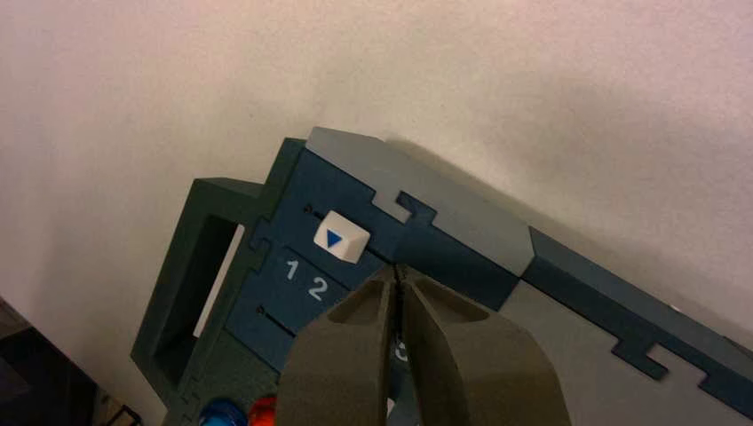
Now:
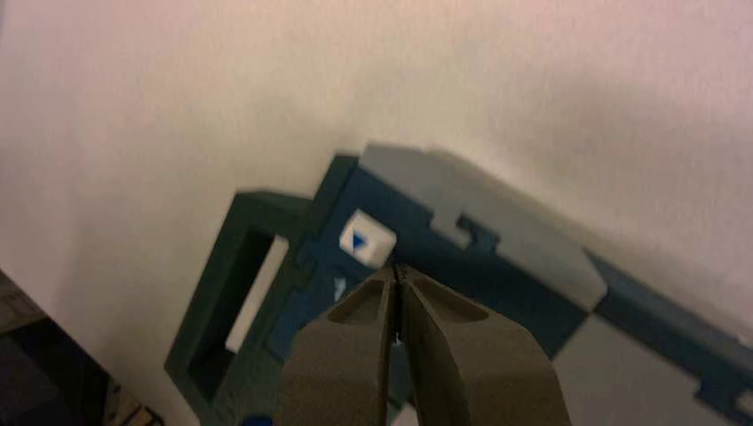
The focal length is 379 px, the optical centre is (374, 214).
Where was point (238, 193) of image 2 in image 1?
[196, 178]
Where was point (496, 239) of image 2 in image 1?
[434, 212]
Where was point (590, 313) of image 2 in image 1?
[520, 281]
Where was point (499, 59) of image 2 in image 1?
[450, 50]
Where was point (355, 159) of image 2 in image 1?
[302, 142]
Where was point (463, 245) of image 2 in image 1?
[402, 219]
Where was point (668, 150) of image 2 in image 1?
[606, 134]
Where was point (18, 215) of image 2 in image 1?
out of view
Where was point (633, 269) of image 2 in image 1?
[579, 248]
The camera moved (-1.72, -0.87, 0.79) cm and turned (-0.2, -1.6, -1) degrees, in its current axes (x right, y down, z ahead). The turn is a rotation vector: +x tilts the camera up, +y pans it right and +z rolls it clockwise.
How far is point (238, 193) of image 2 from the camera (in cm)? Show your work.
Same point in image 1: (196, 178)
Lens distortion: small
With the camera's turn undone = (196, 178) rotated by (0.2, 1.6, 1) degrees = (209, 174)
Parallax in x = 209 − 238 = -29 px
Pixels from centre = 209 − 374 = -165 px
Depth = (focal length × move right − pixels from centre × move ahead) ÷ parallax = (379 × (-1.72) − (-165) × 0.79) ÷ (-29) = (-651.88 − (-130.35)) ÷ (-29) = -521.53 ÷ (-29) = 18.0 cm
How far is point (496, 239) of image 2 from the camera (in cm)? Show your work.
Same point in image 1: (434, 212)
Lens distortion: small
With the camera's turn undone = (434, 212) rotated by (0.2, 1.6, 1) degrees = (445, 212)
Parallax in x = 445 − 496 = -51 px
Pixels from centre = 445 − 374 = 71 px
Depth = (focal length × move right − pixels from centre × move ahead) ÷ parallax = (379 × (-1.72) − 71 × 0.79) ÷ (-51) = (-651.88 − 56.09) ÷ (-51) = -707.97 ÷ (-51) = 13.9 cm
